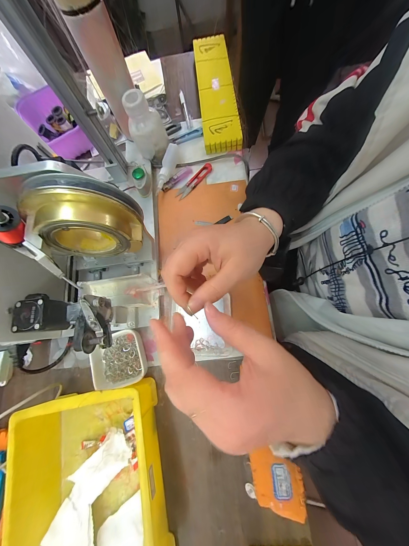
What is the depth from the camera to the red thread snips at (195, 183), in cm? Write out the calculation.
Edges: (179, 197), (211, 165)
Actual size across the view: about 9.6 cm
Size in pixels = sqrt((211 - 179)^2 + (197 - 165)^2) = 45 px
Focal length: about 190 px
Depth = focal length * actual size / size in pixels = 190 * 9.6 / 45 = 40.5 cm
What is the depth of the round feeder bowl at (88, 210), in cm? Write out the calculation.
Edges: (17, 208), (143, 219)
Actual size across the view: about 14.2 cm
Size in pixels = sqrt((143 - 17)^2 + (219 - 208)^2) = 126 px
Depth = focal length * actual size / size in pixels = 190 * 14.2 / 126 = 21.4 cm
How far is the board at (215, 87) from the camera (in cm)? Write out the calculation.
Edges: (210, 36), (225, 152)
Actual size across the view: about 27.8 cm
Size in pixels = sqrt((225 - 210)^2 + (152 - 36)^2) = 117 px
Depth = focal length * actual size / size in pixels = 190 * 27.8 / 117 = 45.1 cm
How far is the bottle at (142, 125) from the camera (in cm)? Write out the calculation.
Edges: (130, 89), (159, 162)
Actual size across the view: about 15.3 cm
Size in pixels = sqrt((159 - 130)^2 + (162 - 89)^2) = 79 px
Depth = focal length * actual size / size in pixels = 190 * 15.3 / 79 = 36.8 cm
